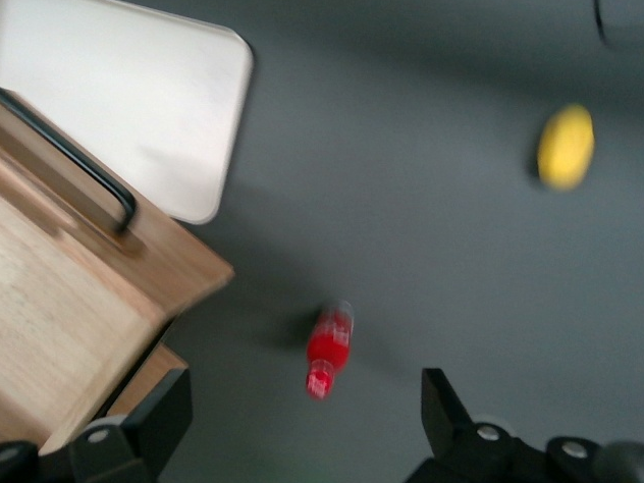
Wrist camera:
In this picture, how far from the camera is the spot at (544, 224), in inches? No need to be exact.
About 21in.
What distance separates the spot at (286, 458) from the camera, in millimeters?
About 630mm.
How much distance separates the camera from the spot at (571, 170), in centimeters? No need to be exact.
About 47cm.
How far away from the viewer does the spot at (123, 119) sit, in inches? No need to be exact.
About 22in.
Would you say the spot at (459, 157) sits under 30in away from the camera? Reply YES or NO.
YES.
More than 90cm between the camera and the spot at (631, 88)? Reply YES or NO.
NO.
